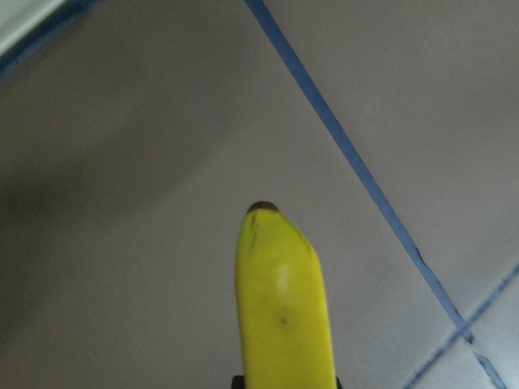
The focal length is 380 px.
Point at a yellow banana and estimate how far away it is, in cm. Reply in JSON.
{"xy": [287, 352], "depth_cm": 12.7}
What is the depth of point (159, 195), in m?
0.251
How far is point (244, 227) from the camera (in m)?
0.152
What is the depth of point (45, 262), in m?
0.237
